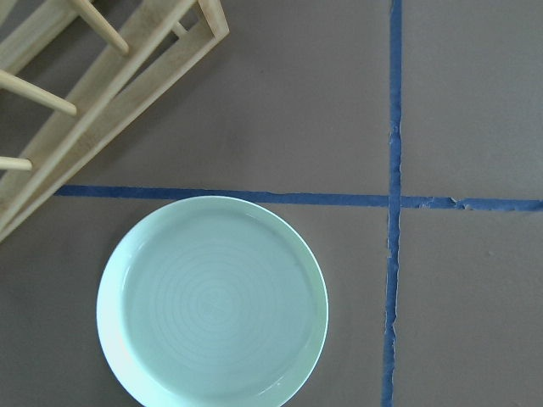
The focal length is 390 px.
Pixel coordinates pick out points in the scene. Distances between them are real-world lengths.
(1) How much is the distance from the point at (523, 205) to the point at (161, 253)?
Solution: About 30.6 cm.
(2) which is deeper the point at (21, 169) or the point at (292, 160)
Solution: The point at (292, 160).
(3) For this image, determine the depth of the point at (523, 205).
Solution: About 32.9 cm.
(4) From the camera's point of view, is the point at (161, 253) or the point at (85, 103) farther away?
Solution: The point at (161, 253).
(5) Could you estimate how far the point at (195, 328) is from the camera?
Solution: About 33.2 cm.
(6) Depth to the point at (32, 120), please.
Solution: About 34.5 cm.
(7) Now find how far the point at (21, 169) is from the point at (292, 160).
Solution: About 20.5 cm.
